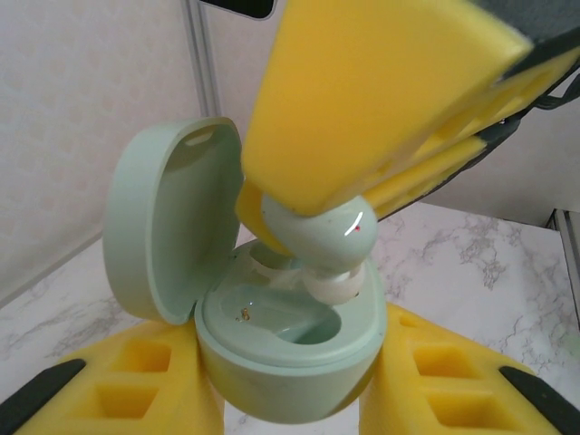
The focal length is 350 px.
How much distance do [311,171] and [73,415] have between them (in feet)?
0.15

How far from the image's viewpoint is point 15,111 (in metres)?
0.48

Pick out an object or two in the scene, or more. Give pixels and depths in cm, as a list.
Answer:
- pale green earbud (317, 237): 5.5 cm
- tabletop (489, 273): 50.7 cm
- pale green charging case (282, 367): 5.7 cm

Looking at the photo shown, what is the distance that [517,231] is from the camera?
1.900 feet

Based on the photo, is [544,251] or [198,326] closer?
[198,326]

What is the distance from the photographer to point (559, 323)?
0.43 m

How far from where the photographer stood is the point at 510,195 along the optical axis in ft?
2.12

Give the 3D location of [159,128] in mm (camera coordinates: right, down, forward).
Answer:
(-23, -16, 62)

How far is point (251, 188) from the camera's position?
6.3 cm

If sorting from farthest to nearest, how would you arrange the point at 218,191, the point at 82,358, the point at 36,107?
the point at 36,107 > the point at 218,191 > the point at 82,358

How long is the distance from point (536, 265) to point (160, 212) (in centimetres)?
59.5

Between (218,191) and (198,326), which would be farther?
(218,191)

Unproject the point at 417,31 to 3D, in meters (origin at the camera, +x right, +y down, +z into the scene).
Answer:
(0.016, -0.023, 0.043)

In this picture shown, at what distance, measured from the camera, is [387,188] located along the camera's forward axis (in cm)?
6.6

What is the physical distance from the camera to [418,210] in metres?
0.64

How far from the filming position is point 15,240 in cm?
51.9

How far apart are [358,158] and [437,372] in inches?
1.83

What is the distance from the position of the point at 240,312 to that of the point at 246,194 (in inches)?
0.89
